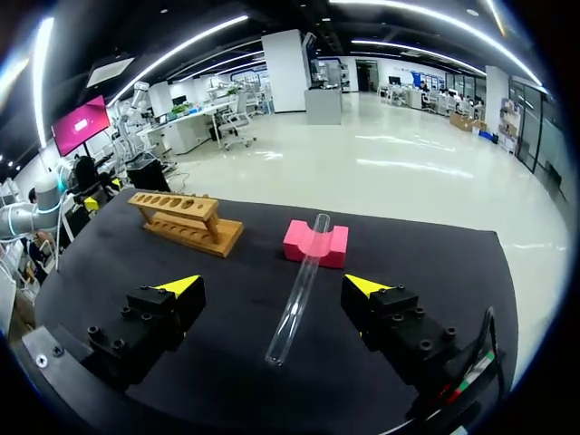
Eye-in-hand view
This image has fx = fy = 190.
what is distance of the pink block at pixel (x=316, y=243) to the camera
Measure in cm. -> 24.8 centimetres
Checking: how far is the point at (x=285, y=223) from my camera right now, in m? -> 0.320 metres
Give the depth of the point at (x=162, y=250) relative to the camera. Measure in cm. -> 30.5 centimetres
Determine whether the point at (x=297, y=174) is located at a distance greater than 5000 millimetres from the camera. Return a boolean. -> false
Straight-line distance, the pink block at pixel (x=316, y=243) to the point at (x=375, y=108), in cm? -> 551.3 centimetres
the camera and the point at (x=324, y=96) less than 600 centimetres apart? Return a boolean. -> true
